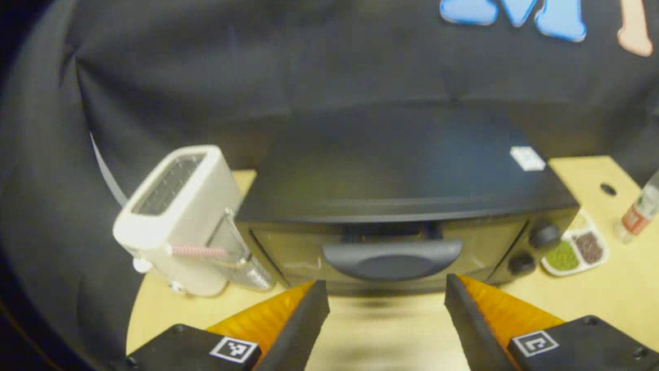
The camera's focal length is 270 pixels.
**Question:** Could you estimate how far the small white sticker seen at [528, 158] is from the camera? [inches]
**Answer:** Approximately 8.0in.

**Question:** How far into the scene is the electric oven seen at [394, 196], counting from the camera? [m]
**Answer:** Around 0.200m.

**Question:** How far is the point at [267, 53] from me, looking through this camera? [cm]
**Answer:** I'd say 44.7cm.

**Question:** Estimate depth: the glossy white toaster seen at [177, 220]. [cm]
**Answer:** Close to 29.3cm.

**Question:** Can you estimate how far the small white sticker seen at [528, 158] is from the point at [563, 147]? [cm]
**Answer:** Looks like 52.5cm.

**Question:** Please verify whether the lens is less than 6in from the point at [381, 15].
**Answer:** No.

